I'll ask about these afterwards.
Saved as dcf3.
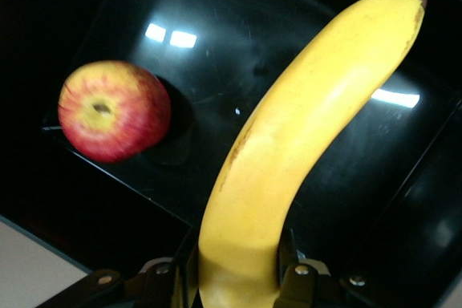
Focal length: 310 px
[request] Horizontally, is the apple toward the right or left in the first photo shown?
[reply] Left
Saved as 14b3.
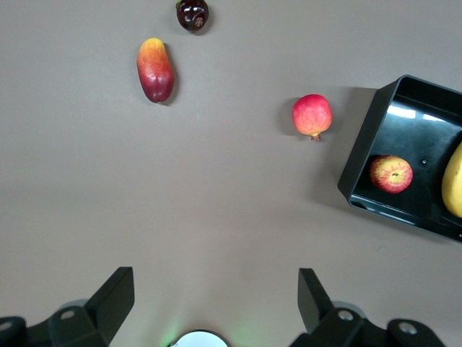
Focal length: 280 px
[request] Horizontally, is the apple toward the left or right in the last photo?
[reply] Right
